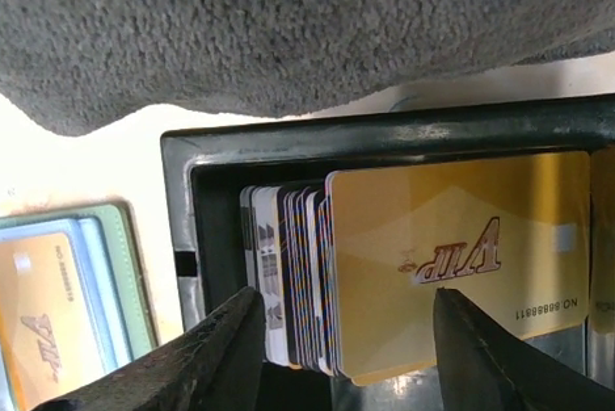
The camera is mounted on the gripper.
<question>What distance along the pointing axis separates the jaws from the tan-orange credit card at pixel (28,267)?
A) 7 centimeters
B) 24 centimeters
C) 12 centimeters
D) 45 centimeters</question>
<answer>A</answer>
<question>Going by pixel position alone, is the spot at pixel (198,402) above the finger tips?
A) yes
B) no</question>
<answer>B</answer>
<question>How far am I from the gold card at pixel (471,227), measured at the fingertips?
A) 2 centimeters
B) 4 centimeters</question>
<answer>B</answer>
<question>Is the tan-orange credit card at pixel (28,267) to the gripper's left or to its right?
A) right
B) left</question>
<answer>B</answer>
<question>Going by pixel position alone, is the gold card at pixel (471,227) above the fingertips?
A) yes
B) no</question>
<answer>A</answer>
